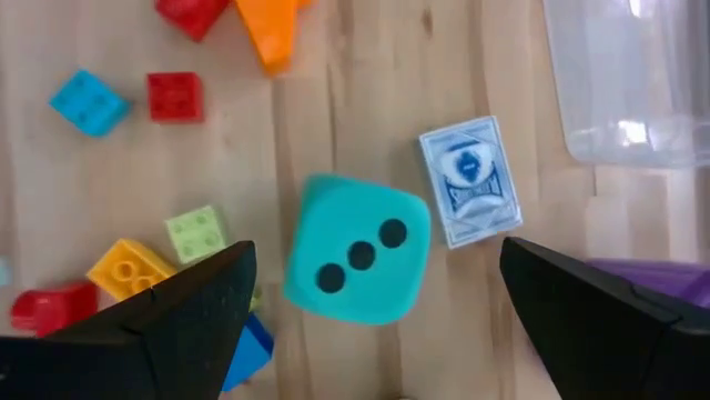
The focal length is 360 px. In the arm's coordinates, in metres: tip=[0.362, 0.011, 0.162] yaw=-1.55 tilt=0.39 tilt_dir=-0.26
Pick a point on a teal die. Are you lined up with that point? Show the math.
Teal die: pixel (357, 265)
Spot straight below the gripper: (352, 234)
Offset right in the picture ≈ 0.004 m
Offset up in the picture ≈ -0.018 m
Picture right, in the arm's axes = (cos(yaw), sin(yaw)) = (cos(-1.55), sin(-1.55)) = (0.021, -1.000)
Picture up, in the arm's axes = (-sin(yaw), cos(yaw)) = (1.000, 0.021)
Move = offset right × picture right + offset up × picture up = 0.004 × (0.021, -1.000) + (-0.018) × (1.000, 0.021) = (-0.018, -0.004) m
New position = tip + move = (0.362, 0.011) + (-0.018, -0.004) = (0.344, 0.007) m
Distance to move = √((-0.018)² + (-0.004)²) = 0.018 m
Lined up (within 0.02 m)? 0.018 < 0.02, so yes
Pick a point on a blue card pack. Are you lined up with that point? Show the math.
Blue card pack: pixel (472, 181)
Spot straight below the gripper: (352, 234)
Offset right in the picture ≈ 0.103 m
Offset up in the picture ≈ 0.035 m
Picture right, in the arm's axes = (cos(yaw), sin(yaw)) = (cos(-1.55), sin(-1.55)) = (0.021, -1.000)
Picture up, in the arm's axes = (-sin(yaw), cos(yaw)) = (1.000, 0.021)
Move = offset right × picture right + offset up × picture up = 0.103 × (0.021, -1.000) + 0.035 × (1.000, 0.021) = (0.037, -0.102) m
New position = tip + move = (0.362, 0.011) + (0.037, -0.102) = (0.399, -0.091) m
Distance to move = √(0.037² + (-0.102)²) = 0.109 m
Lined up (within 0.02 m)? 0.109 ≥ 0.02, so no
